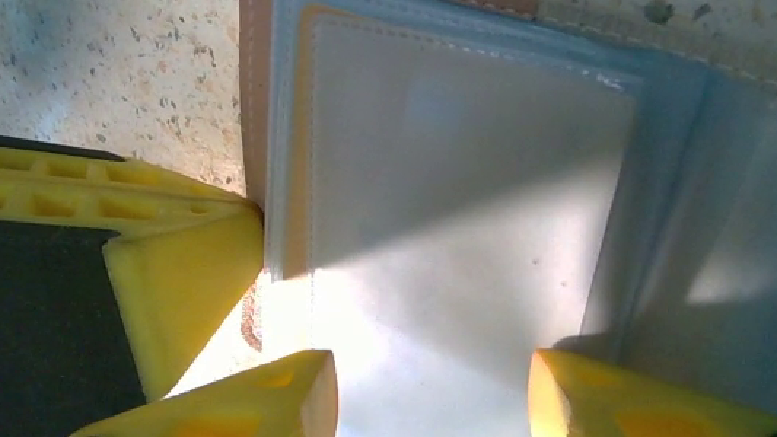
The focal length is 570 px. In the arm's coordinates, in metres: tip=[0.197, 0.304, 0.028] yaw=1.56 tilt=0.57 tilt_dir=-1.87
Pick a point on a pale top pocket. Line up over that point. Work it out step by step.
Pale top pocket: at (452, 204)
Spot straight below the gripper: (458, 350)
Error right in the picture ≈ 0.000 m
Error up in the picture ≈ 0.028 m
Picture right, in the arm's axes = (cos(yaw), sin(yaw)) = (cos(1.56), sin(1.56)) = (0.011, 1.000)
Picture up, in the arm's axes = (-sin(yaw), cos(yaw)) = (-1.000, 0.011)
Move = error right · picture right + error up · picture up = 0.000 · (0.011, 1.000) + 0.028 · (-1.000, 0.011) = (-0.028, 0.000) m
Target = tip + move = (0.197, 0.304) + (-0.028, 0.000) = (0.169, 0.304) m
Length of the move = √((-0.028)² + 0.000²) = 0.028 m
Lined up before moving (within 0.02 m)? 0.028 ≥ 0.02, so no
